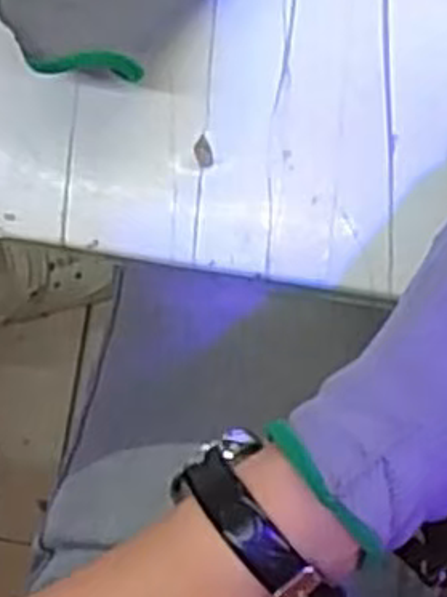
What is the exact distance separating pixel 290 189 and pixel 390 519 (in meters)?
0.131

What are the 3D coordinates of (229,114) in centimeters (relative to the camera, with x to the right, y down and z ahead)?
(0.2, -6.3, 35.8)

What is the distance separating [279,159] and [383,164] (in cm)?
3.5

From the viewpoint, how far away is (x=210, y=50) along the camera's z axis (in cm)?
35.8

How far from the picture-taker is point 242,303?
1.417 ft

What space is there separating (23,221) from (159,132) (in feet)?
0.186

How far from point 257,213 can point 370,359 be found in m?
0.096

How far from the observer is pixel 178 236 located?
361 mm

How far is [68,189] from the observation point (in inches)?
14.39

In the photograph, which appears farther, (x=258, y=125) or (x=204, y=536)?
(x=258, y=125)

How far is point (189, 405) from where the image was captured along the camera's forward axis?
424 millimetres

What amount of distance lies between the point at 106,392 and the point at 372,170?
0.601 ft

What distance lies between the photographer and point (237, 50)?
35.7 cm

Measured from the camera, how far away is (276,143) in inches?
13.98

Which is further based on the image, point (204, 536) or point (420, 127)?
point (420, 127)

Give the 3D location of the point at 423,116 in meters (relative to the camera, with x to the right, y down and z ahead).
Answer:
(0.067, -0.061, 0.349)

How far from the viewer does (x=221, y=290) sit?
0.438m

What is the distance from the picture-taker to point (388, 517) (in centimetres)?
26.1

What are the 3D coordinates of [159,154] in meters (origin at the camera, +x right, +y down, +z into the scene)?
(-0.022, -0.049, 0.360)

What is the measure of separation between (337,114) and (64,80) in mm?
94
